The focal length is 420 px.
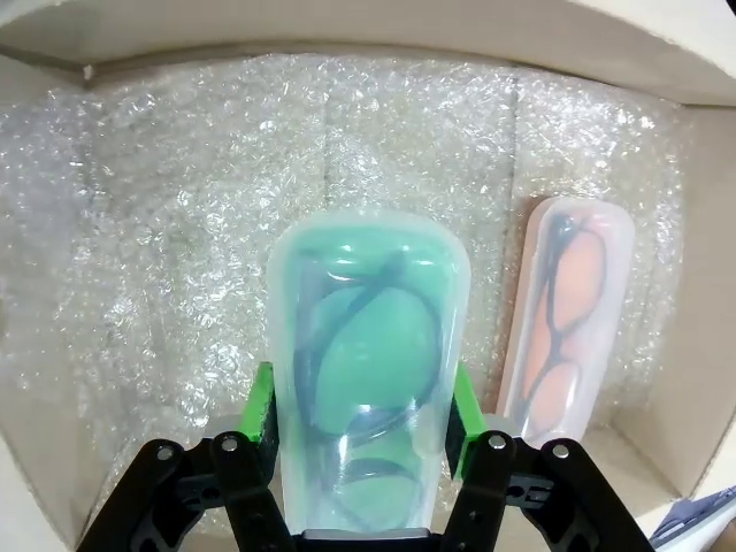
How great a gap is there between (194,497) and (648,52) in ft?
0.70

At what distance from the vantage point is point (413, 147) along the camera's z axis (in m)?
0.18

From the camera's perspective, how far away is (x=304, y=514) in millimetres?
126

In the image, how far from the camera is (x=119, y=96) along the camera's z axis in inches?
5.66

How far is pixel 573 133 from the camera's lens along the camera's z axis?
0.631ft

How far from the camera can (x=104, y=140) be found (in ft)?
0.49

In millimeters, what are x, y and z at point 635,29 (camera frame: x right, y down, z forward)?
(92, -88, 103)

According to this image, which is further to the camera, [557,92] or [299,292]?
[557,92]

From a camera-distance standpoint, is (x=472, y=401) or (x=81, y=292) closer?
(x=472, y=401)

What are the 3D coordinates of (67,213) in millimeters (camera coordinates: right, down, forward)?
(-129, -30, 143)

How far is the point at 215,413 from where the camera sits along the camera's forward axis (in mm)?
215

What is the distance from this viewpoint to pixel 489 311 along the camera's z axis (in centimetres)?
21.8

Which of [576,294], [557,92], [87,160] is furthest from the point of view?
[576,294]

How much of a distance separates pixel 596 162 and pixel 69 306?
27.3cm

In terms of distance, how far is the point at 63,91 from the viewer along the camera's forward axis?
0.411 ft

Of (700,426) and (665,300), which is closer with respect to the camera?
(700,426)

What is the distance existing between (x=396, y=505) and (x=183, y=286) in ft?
0.45

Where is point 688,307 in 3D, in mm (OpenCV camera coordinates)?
(206, 15, 212)

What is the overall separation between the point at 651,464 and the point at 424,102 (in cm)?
28.0

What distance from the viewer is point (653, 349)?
23.8 cm

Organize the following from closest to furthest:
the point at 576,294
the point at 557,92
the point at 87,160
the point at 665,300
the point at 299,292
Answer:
the point at 299,292 → the point at 87,160 → the point at 557,92 → the point at 576,294 → the point at 665,300

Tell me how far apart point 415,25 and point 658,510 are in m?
0.30

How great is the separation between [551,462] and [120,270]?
0.19 meters
